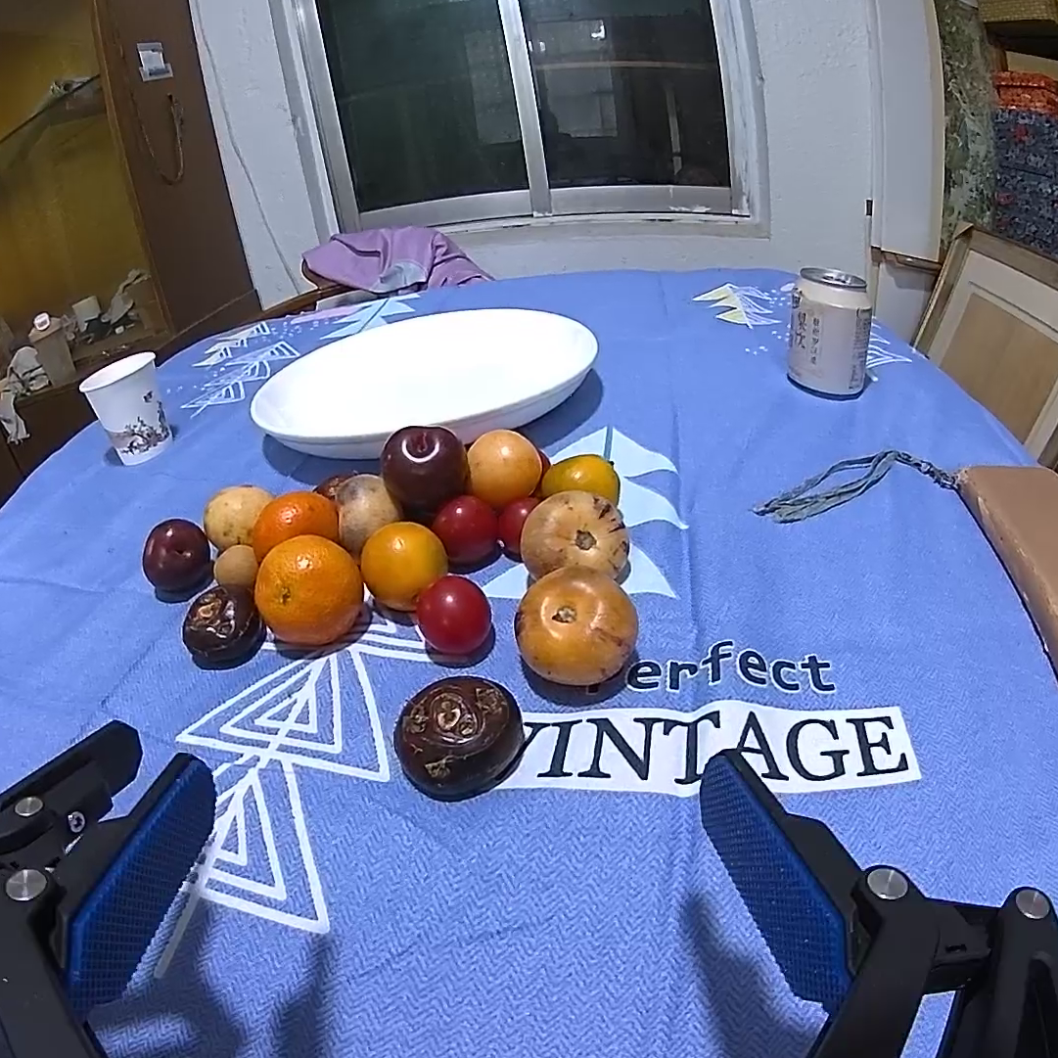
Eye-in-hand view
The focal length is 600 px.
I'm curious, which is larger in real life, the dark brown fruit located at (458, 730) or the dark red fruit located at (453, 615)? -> The dark brown fruit
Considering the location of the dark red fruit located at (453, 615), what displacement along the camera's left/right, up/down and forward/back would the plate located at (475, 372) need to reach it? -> Left 1.4 cm / down 18.3 cm / back 23.0 cm
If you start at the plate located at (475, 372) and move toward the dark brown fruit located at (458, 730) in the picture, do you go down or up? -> Down
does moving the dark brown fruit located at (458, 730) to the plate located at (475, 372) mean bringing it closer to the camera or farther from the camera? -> Farther
